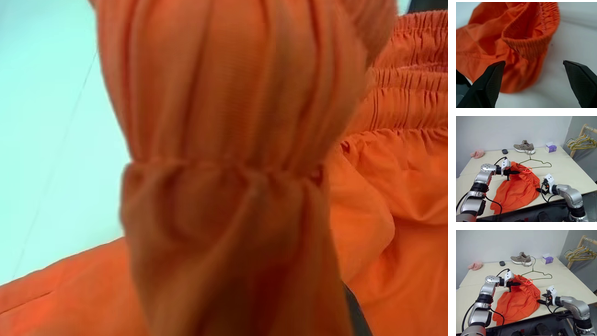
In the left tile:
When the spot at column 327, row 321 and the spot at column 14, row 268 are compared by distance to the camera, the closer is the spot at column 327, row 321.
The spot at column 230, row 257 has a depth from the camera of 6.7 centimetres.
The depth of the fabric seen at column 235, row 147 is 6.9 centimetres.
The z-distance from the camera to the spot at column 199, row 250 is 6.9 centimetres.
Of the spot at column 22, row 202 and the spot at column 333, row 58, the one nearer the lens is the spot at column 333, row 58.
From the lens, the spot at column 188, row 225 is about 6.9 centimetres away.
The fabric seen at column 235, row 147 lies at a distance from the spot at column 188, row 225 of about 1.7 centimetres.
